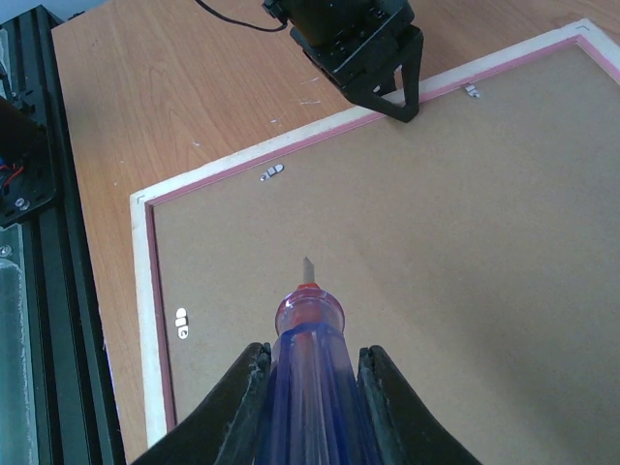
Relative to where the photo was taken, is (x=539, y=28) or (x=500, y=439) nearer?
(x=500, y=439)

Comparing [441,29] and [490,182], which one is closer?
[490,182]

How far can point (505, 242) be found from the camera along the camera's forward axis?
10.85 inches

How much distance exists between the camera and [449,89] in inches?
13.45

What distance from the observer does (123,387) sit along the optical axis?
0.952ft

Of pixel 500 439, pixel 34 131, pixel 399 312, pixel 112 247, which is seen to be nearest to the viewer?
pixel 500 439

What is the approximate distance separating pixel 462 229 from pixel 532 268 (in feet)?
0.18

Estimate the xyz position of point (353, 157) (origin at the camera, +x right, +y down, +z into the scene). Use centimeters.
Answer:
(3.8, -6.5, 33.5)

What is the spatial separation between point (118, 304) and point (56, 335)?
5.9 cm

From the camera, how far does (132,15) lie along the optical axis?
0.52m

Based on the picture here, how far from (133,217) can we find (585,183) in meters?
0.38

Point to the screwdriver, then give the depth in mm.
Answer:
(308, 325), 100 mm

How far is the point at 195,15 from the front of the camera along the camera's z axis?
48.6 cm

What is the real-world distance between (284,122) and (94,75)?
285 mm

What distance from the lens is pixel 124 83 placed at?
0.46m

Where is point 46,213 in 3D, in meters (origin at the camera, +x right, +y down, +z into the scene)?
(-0.272, -0.018, 0.386)

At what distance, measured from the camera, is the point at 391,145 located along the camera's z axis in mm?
331

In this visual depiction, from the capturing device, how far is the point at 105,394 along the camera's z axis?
0.957 feet
